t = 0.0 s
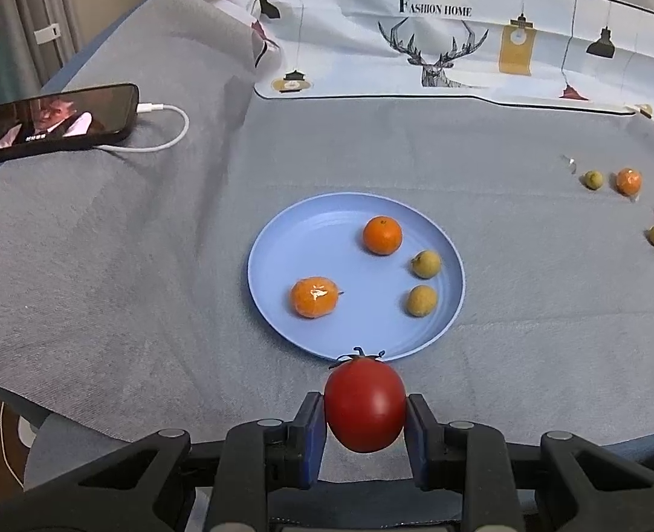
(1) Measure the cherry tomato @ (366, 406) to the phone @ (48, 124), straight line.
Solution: Best guess: 33.7 cm.
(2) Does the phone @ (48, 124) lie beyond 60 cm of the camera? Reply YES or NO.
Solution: NO.
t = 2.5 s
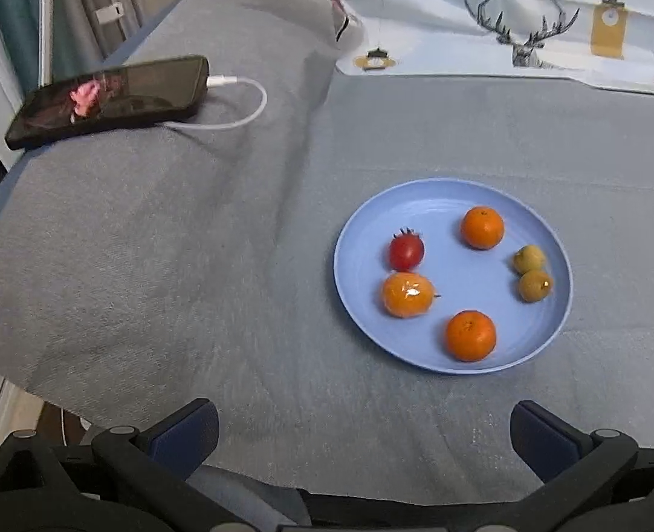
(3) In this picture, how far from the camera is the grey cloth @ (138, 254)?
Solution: Looks like 24.3 cm.
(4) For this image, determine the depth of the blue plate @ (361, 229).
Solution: Roughly 39.2 cm from the viewpoint.
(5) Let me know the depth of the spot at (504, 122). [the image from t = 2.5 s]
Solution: Looks like 50.5 cm.
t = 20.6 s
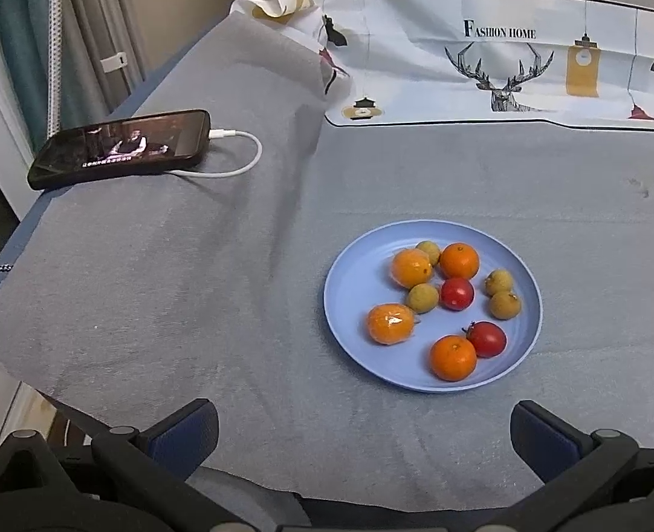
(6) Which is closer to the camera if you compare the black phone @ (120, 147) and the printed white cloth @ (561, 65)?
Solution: The black phone is nearer the lens.
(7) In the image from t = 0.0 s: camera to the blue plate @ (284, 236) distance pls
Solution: That's 44.3 cm.
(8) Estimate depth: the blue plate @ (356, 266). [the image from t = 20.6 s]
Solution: About 43.7 cm from the camera.
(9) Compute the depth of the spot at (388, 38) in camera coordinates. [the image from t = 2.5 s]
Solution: The depth is 63.8 cm.
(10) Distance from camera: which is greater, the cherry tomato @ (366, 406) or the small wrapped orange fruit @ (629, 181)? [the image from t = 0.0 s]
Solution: The small wrapped orange fruit is more distant.
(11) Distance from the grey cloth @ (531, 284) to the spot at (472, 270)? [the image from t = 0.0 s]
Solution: Straight line: 6.6 cm.
